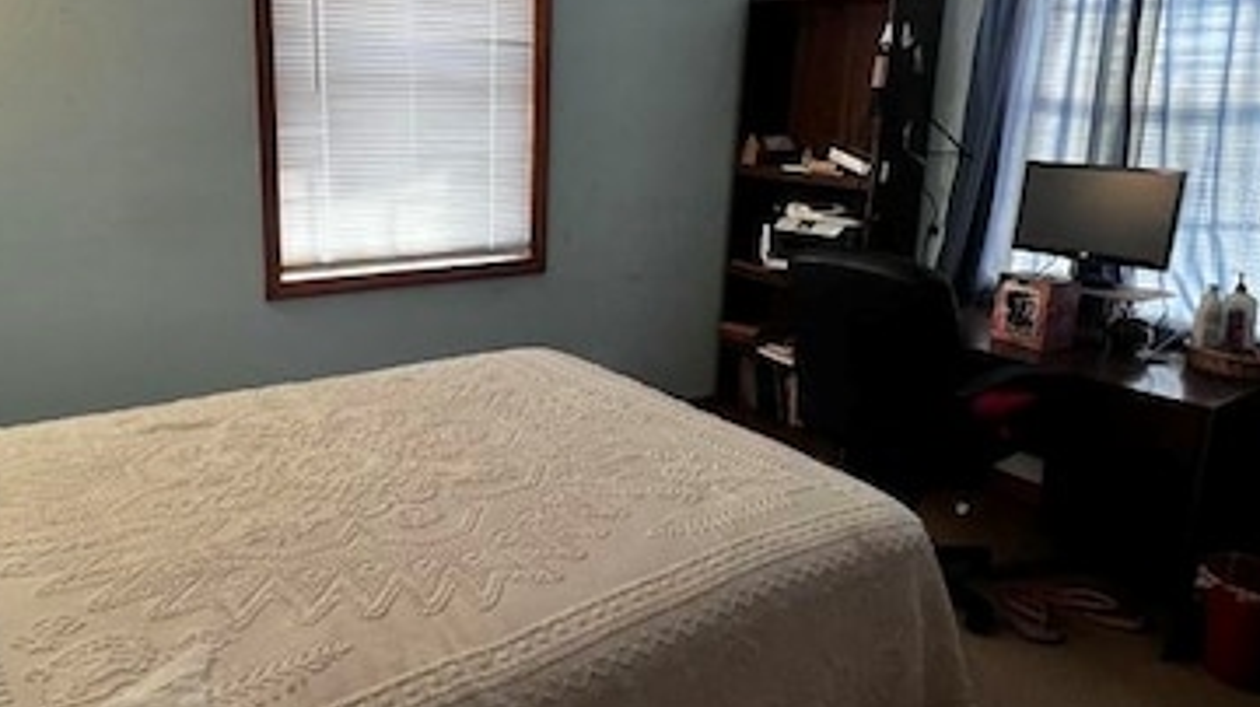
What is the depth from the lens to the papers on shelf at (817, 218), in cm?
354.5
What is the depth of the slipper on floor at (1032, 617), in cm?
243.5
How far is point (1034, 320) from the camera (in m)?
2.58
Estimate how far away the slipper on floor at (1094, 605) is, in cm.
249.6
